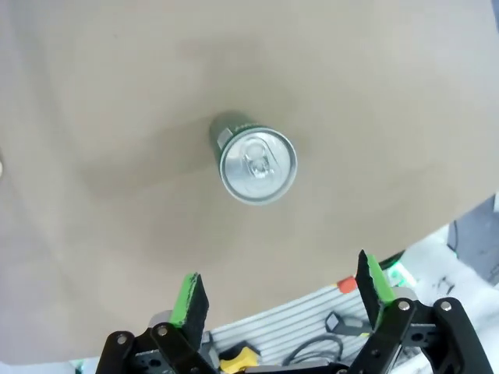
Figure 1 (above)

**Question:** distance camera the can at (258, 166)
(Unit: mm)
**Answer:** Its depth is about 181 millimetres.

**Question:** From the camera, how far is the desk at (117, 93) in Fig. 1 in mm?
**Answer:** 255 millimetres from the camera.

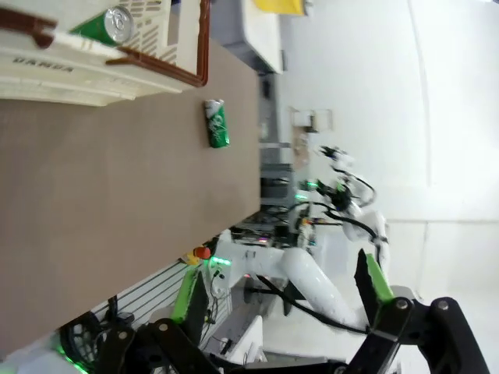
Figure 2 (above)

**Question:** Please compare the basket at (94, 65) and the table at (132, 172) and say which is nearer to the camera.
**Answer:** Pretty sure it's the basket.

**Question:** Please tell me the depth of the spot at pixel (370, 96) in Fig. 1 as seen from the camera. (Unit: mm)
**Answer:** Estimated at 312 millimetres.

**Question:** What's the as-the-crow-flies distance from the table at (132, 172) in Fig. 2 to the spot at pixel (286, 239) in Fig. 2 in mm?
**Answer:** They're about 2789 millimetres apart.

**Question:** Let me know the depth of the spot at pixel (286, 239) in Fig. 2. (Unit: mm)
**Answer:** About 3183 millimetres.

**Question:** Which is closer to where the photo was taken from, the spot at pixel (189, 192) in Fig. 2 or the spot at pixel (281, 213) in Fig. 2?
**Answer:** I'd say the spot at pixel (189, 192) in Fig. 2.

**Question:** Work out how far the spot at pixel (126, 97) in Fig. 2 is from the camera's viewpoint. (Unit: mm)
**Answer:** I'd estimate 362 millimetres.

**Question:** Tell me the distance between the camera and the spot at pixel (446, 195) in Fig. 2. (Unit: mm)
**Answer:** 3776 millimetres, roughly.

